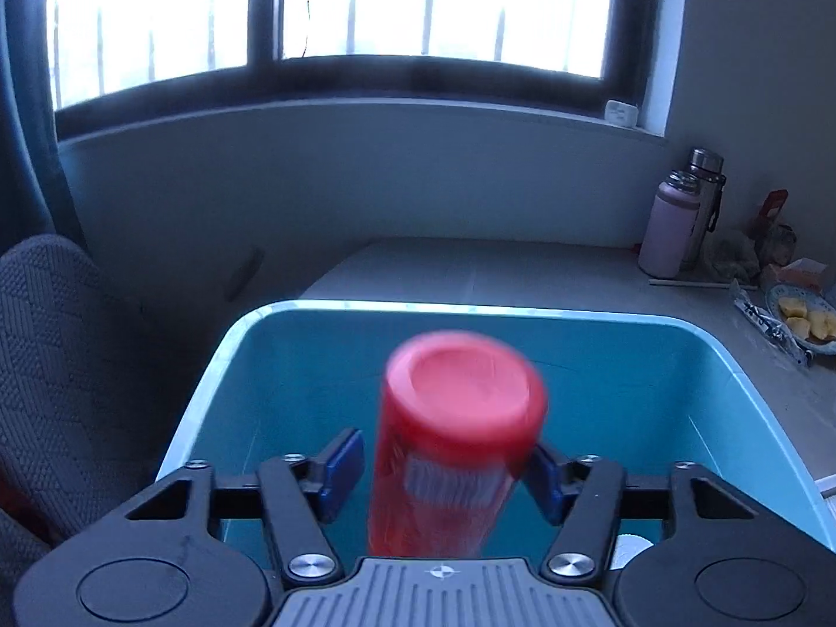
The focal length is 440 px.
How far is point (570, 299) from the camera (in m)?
0.635
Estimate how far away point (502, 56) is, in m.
0.739
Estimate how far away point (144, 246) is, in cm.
70.3
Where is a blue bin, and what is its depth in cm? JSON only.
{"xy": [646, 394], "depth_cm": 29.3}
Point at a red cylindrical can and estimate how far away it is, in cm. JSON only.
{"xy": [467, 447], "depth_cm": 10.3}
